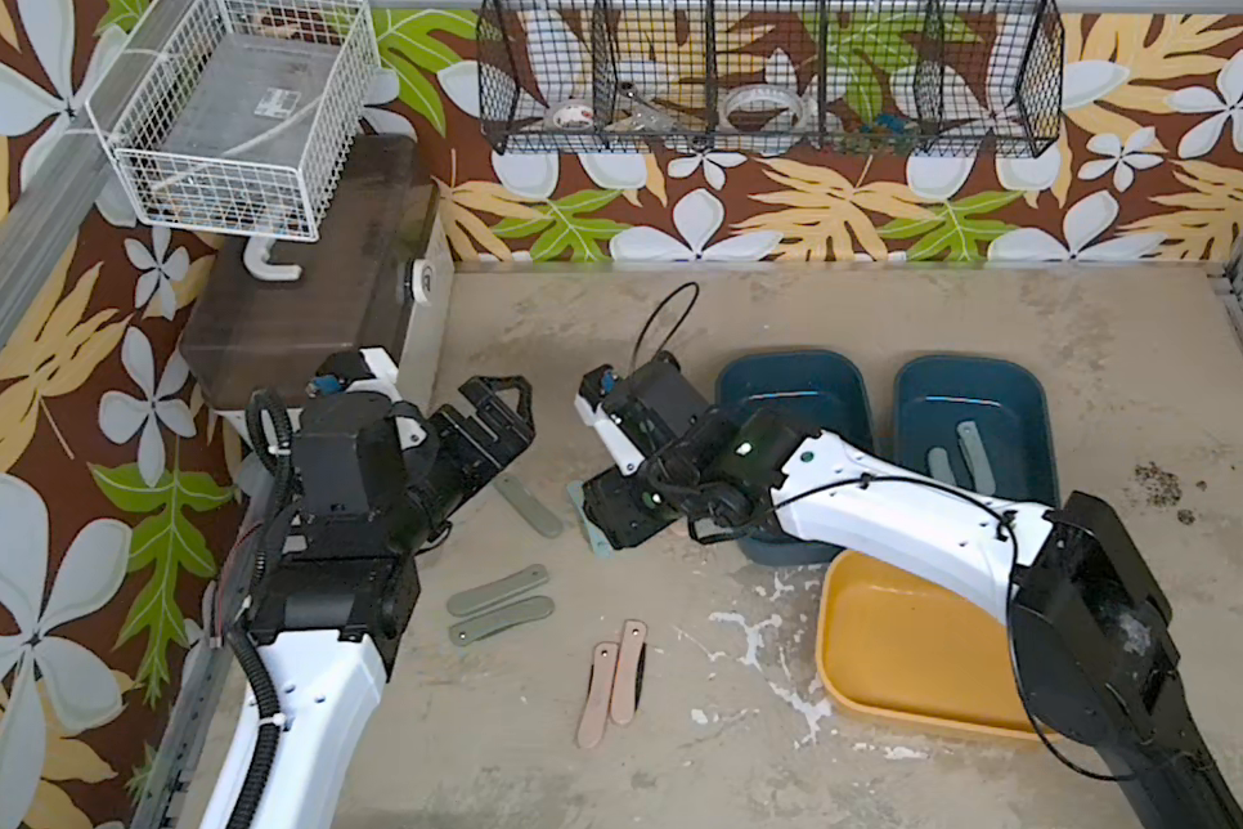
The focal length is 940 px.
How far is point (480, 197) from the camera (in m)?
1.189
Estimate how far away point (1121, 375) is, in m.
1.141
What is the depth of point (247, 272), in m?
0.930
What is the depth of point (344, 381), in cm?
69.1
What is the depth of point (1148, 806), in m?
0.694
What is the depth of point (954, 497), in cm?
58.7
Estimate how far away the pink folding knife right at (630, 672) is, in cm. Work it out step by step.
True span ≈ 10.0 cm
Edge pixels: (622, 726), (638, 617)
Span in the image = √((638 − 622)² + (726 − 617)²) = 110 px
Distance from the camera = focal length × true span / span in the image = 940 × 10.0 / 110 = 85.5 cm
